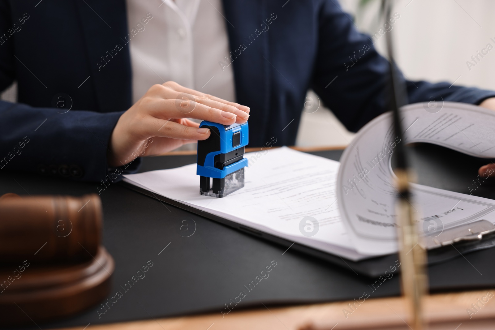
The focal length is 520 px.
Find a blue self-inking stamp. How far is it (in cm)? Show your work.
Position in the image: (221, 158)
Endpoints: (216, 196), (227, 126)
Apparent size = √((227 − 216)² + (196 − 126)²) = 71 px
Physical size ≈ 7.5 cm
Depth = focal length × physical size ÷ apparent size = 520 × 7.5 ÷ 71 = 54.9 cm
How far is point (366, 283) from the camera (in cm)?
41.4
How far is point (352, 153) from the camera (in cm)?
45.9
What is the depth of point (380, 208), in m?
0.473
